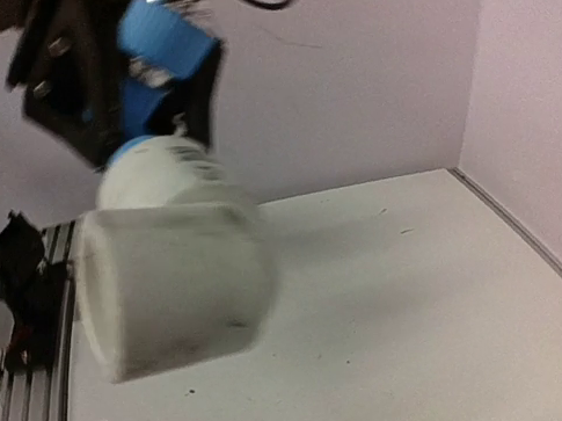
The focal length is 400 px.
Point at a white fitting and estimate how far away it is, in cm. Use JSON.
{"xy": [176, 274], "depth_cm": 6.8}
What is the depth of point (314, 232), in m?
0.62
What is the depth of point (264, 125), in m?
0.62
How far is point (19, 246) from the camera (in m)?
0.41
